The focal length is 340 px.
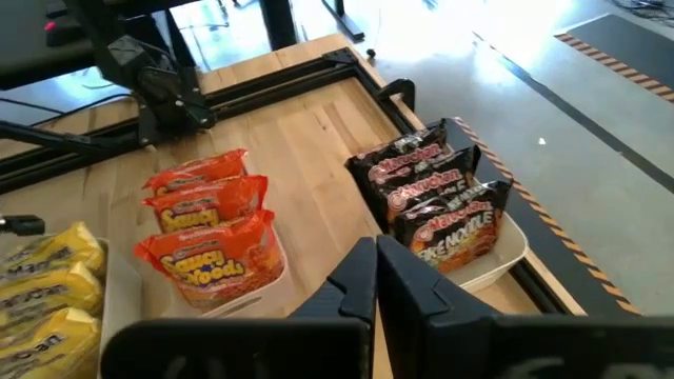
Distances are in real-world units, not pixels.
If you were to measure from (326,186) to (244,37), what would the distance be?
256.5 centimetres

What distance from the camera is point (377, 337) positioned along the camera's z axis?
15.62 inches

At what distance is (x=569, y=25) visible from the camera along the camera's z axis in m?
2.317

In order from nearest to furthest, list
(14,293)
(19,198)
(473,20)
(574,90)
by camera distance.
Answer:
(14,293) < (19,198) < (574,90) < (473,20)

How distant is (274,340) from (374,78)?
692mm

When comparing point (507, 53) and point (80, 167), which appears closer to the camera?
point (80, 167)

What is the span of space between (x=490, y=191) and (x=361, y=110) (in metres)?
0.336

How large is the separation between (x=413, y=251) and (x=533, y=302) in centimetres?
16.9

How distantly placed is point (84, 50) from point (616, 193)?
194.9 centimetres

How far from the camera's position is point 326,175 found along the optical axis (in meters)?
0.552

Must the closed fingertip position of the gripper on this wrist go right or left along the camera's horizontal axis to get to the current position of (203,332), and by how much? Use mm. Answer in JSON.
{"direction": "left", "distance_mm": 25}

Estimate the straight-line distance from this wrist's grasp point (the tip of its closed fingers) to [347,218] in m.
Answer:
0.392

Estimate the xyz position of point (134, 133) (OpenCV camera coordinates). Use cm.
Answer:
(-38.4, -10.3, 62.0)

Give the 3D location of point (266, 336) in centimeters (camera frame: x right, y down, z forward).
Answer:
(-0.8, 1.5, 3.5)

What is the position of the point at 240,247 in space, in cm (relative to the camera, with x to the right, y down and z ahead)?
(-11.2, 6.4, 37.2)

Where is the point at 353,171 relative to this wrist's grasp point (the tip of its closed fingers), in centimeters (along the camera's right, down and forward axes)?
(0.1, -4.1, 30.2)

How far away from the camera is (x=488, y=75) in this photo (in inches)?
81.81

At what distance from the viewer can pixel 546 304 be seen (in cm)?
39.0

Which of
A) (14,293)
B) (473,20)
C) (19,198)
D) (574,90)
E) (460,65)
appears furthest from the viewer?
(473,20)

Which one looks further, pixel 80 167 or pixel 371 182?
pixel 80 167

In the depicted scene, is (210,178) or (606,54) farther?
(606,54)

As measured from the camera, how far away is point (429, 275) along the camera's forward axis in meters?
0.075

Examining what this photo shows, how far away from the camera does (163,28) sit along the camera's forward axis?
2.901 feet

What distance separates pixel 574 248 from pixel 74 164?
1.582 meters

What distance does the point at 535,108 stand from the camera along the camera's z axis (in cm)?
185.2

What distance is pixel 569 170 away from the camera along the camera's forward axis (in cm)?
158.2

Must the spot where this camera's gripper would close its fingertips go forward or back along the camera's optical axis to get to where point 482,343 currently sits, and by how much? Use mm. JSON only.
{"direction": "back", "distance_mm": 71}
